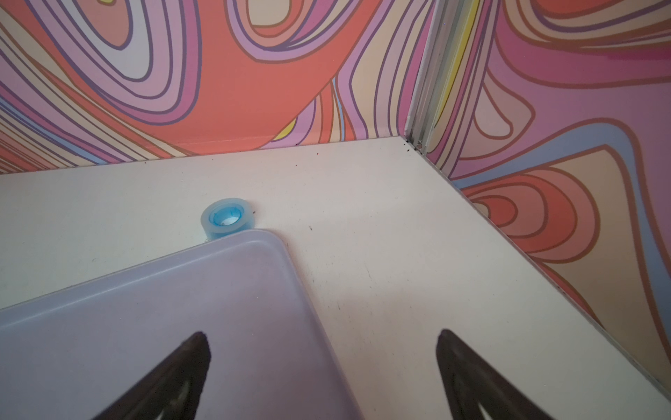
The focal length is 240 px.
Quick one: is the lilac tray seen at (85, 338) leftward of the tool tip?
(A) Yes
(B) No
(A) Yes
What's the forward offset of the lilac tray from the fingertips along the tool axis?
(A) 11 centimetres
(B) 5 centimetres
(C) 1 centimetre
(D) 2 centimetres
(B) 5 centimetres
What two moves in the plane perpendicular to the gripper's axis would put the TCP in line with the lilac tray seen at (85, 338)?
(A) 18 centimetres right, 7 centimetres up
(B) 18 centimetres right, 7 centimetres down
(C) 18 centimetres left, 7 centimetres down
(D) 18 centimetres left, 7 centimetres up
(C) 18 centimetres left, 7 centimetres down
